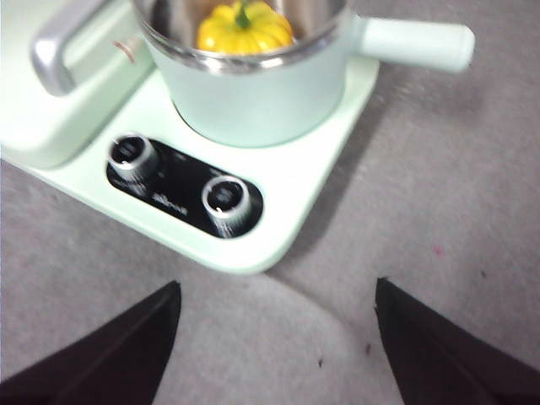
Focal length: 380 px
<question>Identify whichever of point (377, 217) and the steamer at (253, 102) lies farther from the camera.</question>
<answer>point (377, 217)</answer>
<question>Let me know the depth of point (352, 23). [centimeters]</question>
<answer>25.8 centimeters</answer>
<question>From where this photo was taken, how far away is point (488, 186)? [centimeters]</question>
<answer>34.2 centimeters</answer>
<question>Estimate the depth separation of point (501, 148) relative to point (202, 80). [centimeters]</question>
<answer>11.3 centimeters</answer>
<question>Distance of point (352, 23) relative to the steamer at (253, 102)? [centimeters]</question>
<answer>8.5 centimeters</answer>
